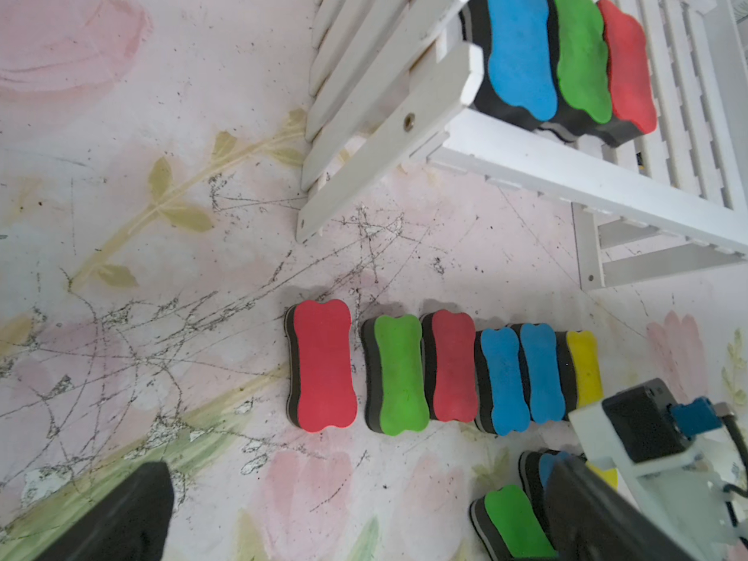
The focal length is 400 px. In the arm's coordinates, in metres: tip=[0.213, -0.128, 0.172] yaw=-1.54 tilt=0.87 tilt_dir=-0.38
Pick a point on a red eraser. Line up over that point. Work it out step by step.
Red eraser: at (317, 324)
Going straight down, the gripper lands at: (244, 431)
Error right in the image: about 0.034 m
Error up in the image: about 0.057 m
Image right, in the arm's axes = (cos(yaw), sin(yaw)) = (cos(-1.54), sin(-1.54)) = (0.031, -1.000)
Image up, in the arm's axes = (-sin(yaw), cos(yaw)) = (1.000, 0.031)
Move = error right * image right + error up * image up = 0.034 * (0.031, -1.000) + 0.057 * (1.000, 0.031) = (0.058, -0.032) m
Target = tip + move = (0.213, -0.128) + (0.058, -0.032) = (0.271, -0.160) m
Length of the move = sqrt(0.058^2 + (-0.032)^2) = 0.066 m
Lined up before the move (within 0.02 m)? 0.066 >= 0.02, so no
